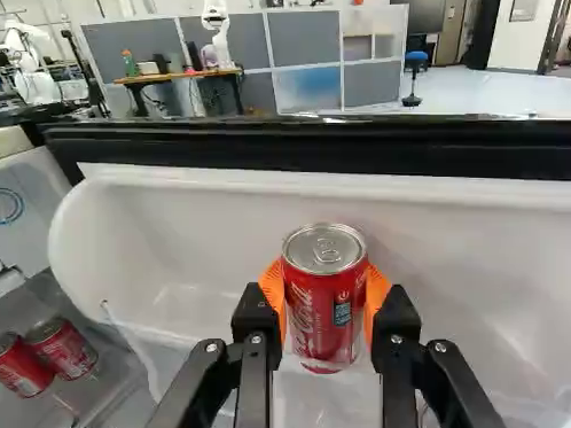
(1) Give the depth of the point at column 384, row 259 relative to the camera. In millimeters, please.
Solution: 199 mm
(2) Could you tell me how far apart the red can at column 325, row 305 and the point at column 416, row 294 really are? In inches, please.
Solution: 3.5 in
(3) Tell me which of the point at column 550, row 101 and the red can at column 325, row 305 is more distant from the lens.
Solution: the point at column 550, row 101
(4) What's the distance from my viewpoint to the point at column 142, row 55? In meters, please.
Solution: 2.985 m
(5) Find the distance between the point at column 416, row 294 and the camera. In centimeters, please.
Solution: 20.2 cm
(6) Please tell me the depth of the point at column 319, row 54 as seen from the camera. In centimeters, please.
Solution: 336.3 cm
